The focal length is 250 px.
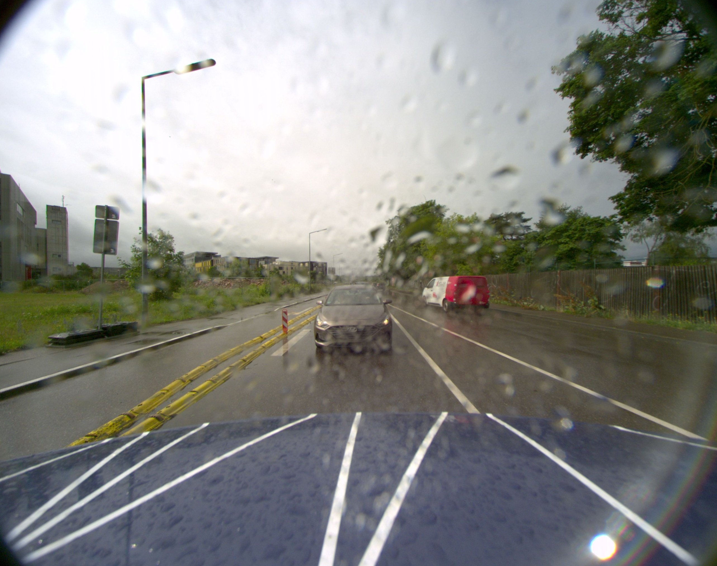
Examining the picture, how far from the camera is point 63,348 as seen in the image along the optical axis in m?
5.78

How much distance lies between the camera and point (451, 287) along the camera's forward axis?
494 inches

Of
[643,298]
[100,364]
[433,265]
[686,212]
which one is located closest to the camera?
[100,364]

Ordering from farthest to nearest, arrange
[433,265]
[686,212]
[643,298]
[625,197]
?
[433,265] > [625,197] > [686,212] > [643,298]

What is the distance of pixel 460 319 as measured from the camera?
11.4m

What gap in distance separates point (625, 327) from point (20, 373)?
16.1 metres

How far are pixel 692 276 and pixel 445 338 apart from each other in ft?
26.8

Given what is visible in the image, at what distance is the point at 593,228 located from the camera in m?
52.3

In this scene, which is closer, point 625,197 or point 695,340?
point 695,340

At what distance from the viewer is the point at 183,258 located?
19272 millimetres

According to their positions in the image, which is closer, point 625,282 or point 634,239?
point 625,282

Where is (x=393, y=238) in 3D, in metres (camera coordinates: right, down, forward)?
(6.13, -7.83, 44.80)

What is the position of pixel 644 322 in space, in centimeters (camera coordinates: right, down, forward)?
(1029, 144, 913)

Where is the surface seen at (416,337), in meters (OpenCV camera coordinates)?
(1.70, 1.61, 7.49)

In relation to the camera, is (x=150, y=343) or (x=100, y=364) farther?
(x=150, y=343)

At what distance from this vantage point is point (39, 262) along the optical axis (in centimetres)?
7481

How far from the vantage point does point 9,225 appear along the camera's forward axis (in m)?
51.7

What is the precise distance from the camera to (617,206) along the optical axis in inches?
582

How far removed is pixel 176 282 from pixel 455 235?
22.6 meters

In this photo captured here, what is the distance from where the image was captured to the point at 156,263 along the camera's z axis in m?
17.3

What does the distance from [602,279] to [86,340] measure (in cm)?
1774

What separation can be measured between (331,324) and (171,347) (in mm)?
4644

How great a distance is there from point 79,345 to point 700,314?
683 inches
